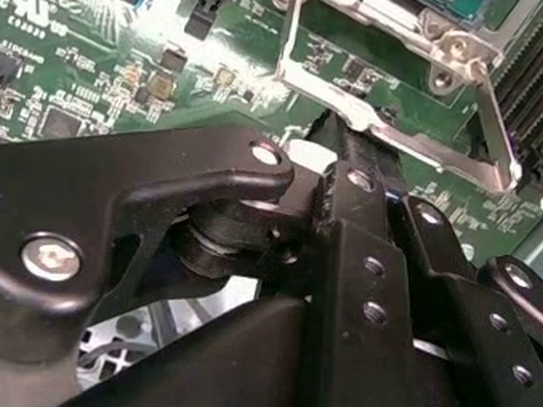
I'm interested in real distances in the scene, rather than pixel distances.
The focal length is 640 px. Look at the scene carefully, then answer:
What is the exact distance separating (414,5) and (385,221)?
0.292ft

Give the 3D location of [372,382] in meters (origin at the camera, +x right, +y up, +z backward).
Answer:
(0.011, -0.020, -0.070)

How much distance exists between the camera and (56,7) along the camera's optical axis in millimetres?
189

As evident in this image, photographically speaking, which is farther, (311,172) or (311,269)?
(311,172)

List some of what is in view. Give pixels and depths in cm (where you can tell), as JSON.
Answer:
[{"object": "thin wire locking lever", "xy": [494, 124]}, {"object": "silvery cpu cover", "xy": [442, 36], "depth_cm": 18.3}]

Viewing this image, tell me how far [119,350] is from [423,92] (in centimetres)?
14.8

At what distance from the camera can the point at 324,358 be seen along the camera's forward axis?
7.1cm

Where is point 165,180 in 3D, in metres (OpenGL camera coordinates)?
(-0.015, 0.003, -0.095)

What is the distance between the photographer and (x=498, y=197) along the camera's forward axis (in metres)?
0.219

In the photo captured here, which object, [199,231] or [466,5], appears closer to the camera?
[199,231]

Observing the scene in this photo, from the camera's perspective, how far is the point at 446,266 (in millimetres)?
110

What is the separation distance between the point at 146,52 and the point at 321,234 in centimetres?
11.5

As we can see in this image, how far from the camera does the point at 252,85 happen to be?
20.1cm

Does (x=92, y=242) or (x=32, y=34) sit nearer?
(x=92, y=242)

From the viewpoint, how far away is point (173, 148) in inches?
4.09

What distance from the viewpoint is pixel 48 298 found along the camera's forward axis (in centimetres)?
6.7

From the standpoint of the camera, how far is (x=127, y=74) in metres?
0.199
